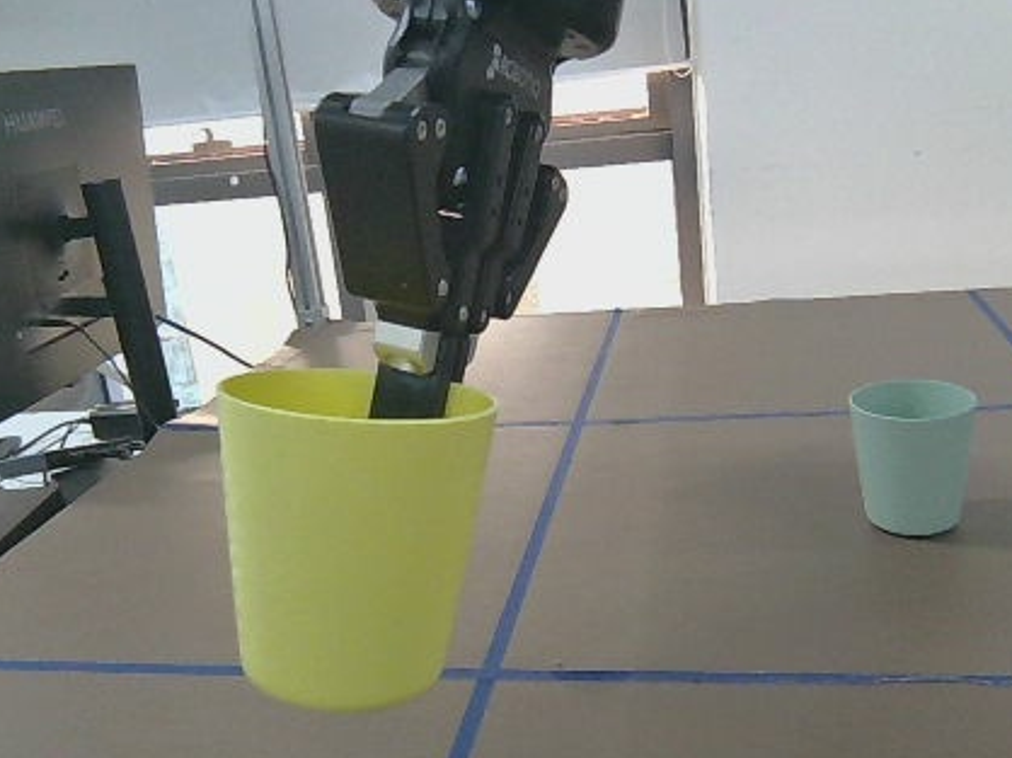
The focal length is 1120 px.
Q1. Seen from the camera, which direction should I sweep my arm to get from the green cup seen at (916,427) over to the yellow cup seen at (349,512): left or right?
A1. left

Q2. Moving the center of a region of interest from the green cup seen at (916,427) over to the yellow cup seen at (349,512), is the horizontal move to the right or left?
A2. left

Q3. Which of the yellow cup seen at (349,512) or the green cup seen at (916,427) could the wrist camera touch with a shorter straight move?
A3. the yellow cup

